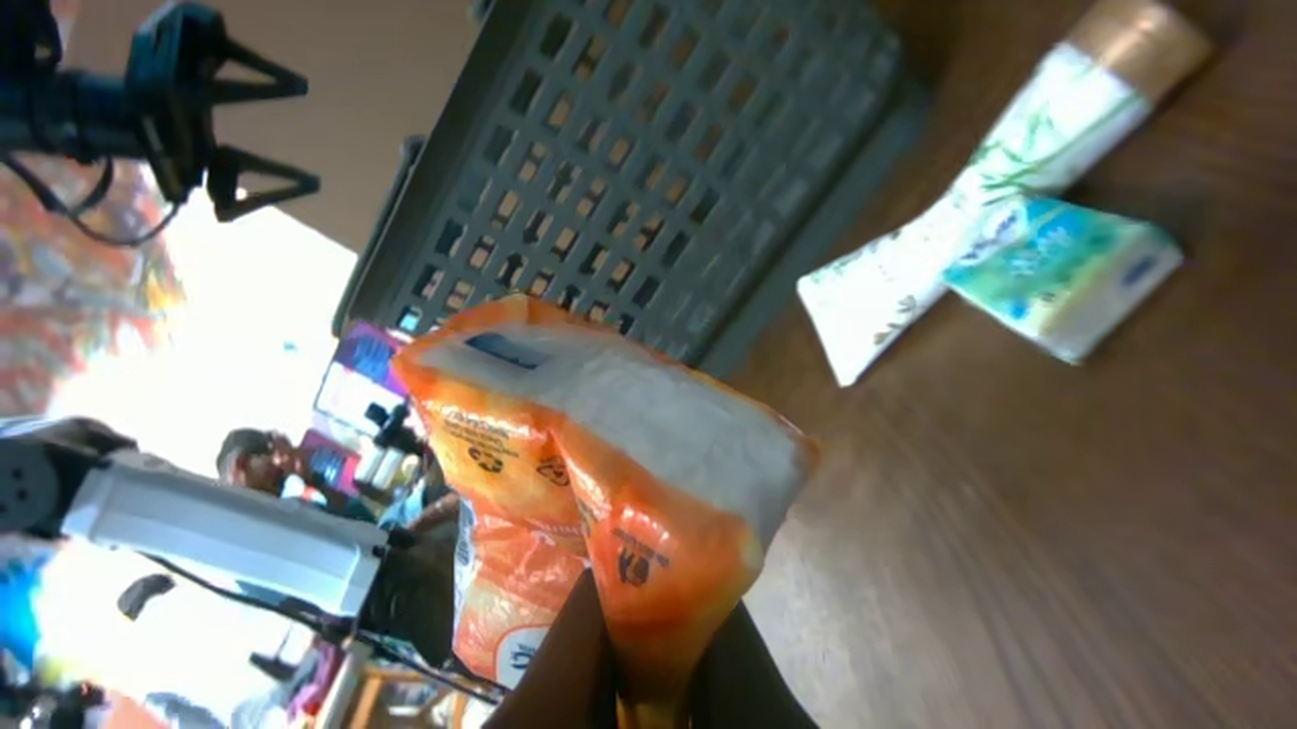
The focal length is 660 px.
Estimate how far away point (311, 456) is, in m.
2.44
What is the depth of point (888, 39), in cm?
42.8
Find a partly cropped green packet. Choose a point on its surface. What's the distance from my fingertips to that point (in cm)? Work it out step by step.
Where the fingertips would meet: pixel (641, 603), depth ~ 9.5 cm
Partly cropped green packet: pixel (1064, 264), depth ~ 24.5 cm
Forward = object depth - fingertip depth = 24.5 - 9.5 = 15.0 cm
Right of the fingertips ~ 15.9 cm
Down from the fingertips ~ -7.2 cm
Distance = sqrt(forward**2 + right**2 + down**2) = sqrt(15.0**2 + 15.9**2 + (-7.2)**2) = 23.0 cm
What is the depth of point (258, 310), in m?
2.37
